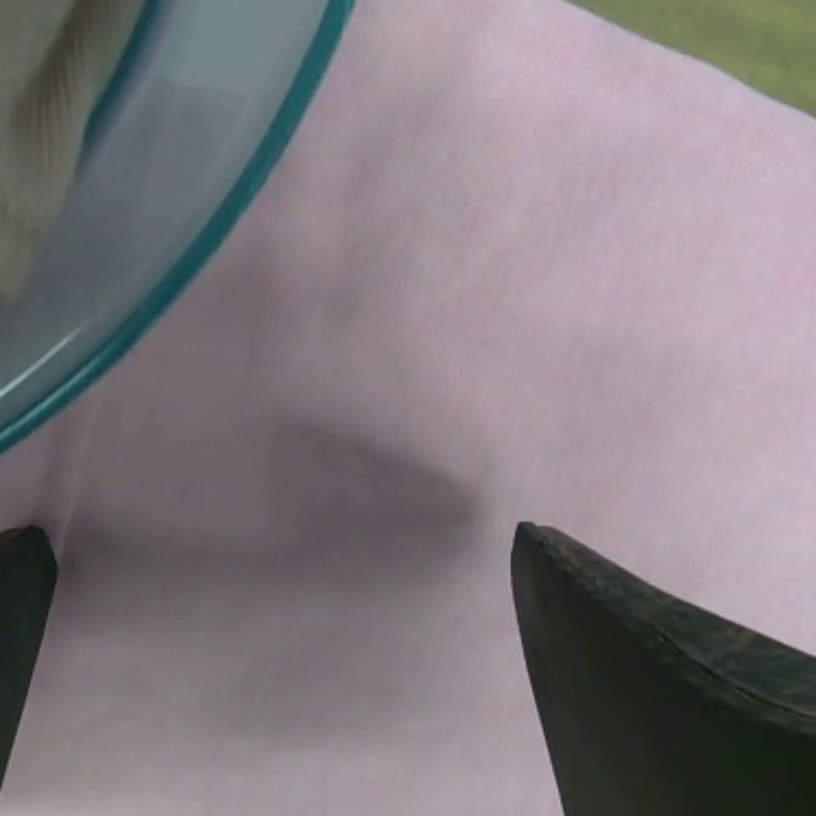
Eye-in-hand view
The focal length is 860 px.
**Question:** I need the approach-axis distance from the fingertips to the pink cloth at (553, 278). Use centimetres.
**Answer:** Approx. 3.8 cm

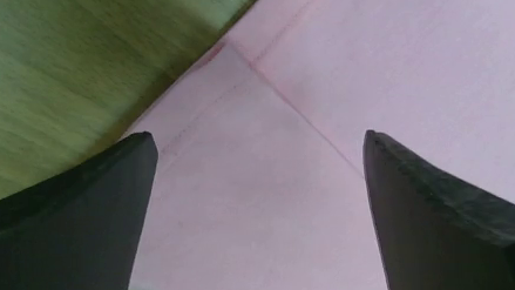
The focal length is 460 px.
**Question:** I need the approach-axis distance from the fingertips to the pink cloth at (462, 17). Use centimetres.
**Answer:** Approx. 9.3 cm

